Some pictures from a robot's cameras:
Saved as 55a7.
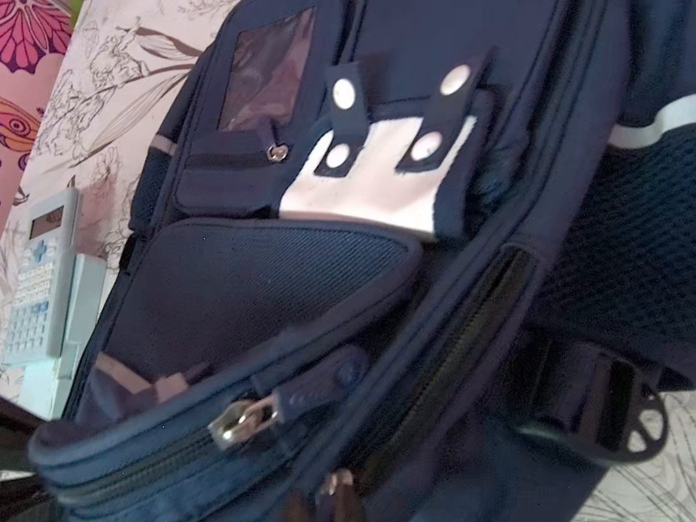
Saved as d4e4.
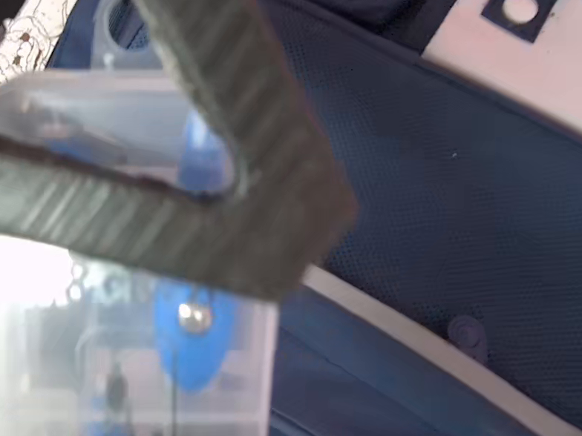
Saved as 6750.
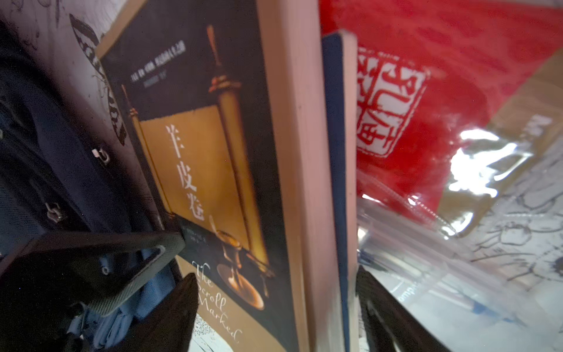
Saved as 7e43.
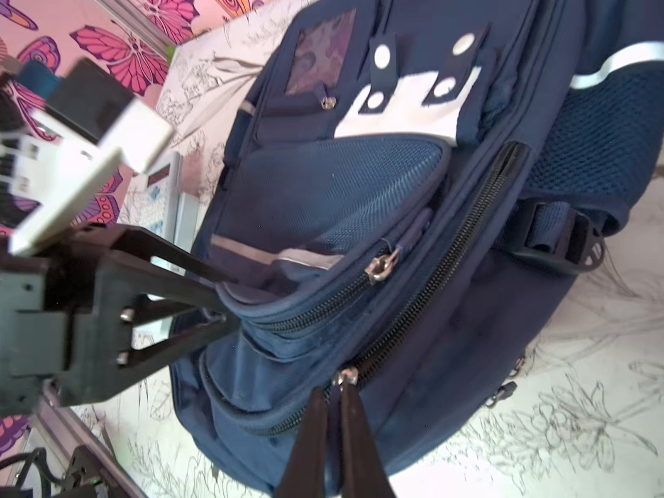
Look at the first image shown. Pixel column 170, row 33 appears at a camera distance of 48.6 centimeters.
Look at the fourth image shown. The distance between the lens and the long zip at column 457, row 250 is 12.4 centimeters.
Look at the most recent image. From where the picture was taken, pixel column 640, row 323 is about 17.3 centimeters away.
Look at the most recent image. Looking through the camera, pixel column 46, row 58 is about 50.8 centimeters away.
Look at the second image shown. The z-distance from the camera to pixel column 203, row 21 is 4.9 centimeters.
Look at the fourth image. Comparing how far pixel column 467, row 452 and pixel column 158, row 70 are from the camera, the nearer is pixel column 467, row 452.
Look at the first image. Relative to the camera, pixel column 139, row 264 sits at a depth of 30.6 centimeters.
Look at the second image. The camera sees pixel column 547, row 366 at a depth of 23.2 centimeters.
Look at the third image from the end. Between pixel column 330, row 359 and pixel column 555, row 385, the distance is 7.9 centimeters.
